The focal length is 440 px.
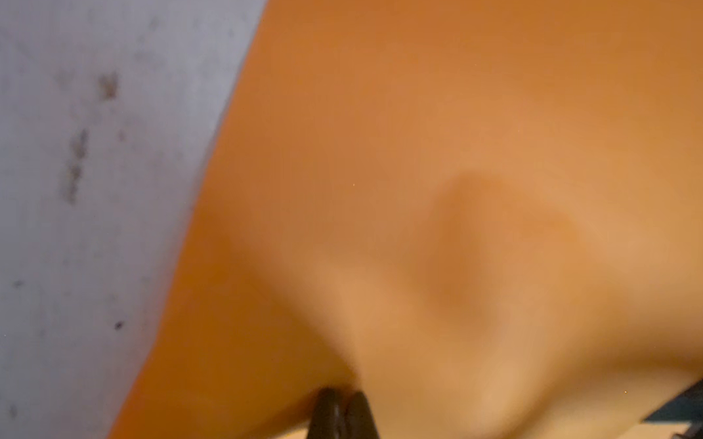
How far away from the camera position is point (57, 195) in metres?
0.056

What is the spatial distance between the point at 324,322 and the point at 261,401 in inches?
0.81

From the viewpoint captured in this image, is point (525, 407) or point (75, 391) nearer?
point (75, 391)

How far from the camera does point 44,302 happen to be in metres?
0.064

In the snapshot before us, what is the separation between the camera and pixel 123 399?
0.262 ft

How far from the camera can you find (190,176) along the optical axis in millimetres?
61

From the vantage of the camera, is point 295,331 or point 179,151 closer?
point 179,151

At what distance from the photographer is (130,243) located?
63 mm

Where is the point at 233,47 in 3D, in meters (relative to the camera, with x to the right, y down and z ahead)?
(-0.015, -0.021, 0.053)

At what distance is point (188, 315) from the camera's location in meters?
0.075

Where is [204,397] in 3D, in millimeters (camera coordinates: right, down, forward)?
(-28, 31, 85)

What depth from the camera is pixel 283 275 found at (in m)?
0.076

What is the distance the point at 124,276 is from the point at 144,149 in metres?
0.020

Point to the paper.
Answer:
(556, 53)

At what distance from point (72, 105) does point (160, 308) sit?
3.4 cm

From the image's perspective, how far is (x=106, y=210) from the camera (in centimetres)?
5.9

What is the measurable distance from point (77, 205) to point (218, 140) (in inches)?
0.78
